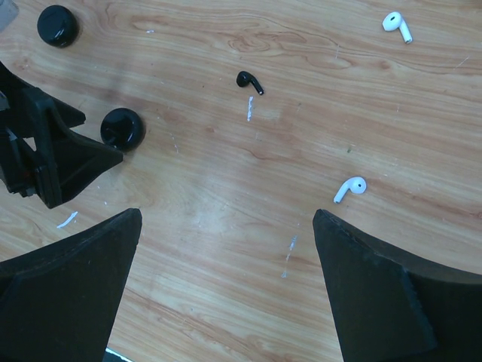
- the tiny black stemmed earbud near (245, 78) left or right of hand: right
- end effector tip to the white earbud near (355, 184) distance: 16 centimetres
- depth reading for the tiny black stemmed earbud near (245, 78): 30 centimetres
